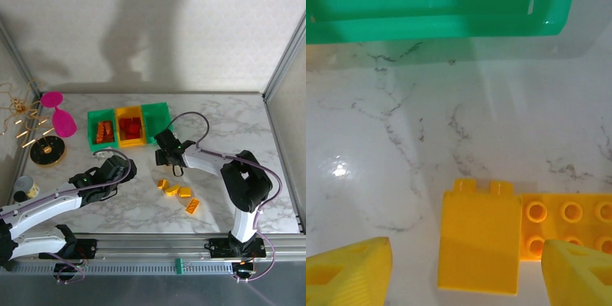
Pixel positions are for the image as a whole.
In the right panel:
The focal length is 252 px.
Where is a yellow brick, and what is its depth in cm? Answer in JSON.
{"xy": [479, 245], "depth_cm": 9.8}
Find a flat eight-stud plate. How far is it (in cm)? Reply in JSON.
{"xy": [587, 226], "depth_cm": 11.6}
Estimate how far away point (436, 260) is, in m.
0.130
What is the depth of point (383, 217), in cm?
13.3
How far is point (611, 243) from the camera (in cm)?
11.4
